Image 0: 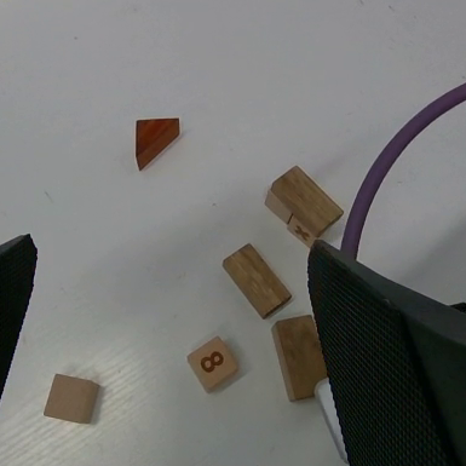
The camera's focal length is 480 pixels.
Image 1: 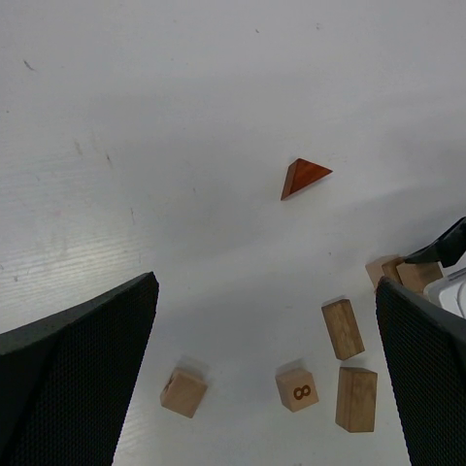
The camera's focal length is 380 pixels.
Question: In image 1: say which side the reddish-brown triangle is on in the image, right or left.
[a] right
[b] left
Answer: a

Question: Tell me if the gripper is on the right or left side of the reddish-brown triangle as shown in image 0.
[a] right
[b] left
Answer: a

